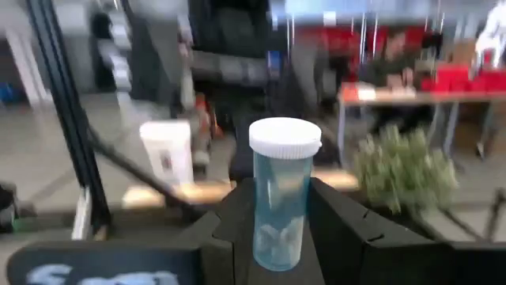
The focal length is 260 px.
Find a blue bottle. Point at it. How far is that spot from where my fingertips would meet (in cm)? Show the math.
Where the fingertips would meet: at (278, 186), depth ≈ 10.9 cm
Blue bottle: at (285, 138), depth ≈ 9.0 cm
Forward = object depth - fingertip depth = 9.0 - 10.9 = -1.9 cm
Right of the fingertips ≈ 0.1 cm
Down from the fingertips ≈ -2.0 cm
Total distance = √(forward² + right² + down²) = √((-1.9)² + 0.1² + (-2.0)²) = 2.8 cm
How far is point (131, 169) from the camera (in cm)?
56.9
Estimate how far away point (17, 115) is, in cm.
523.3
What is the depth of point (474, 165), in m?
2.608
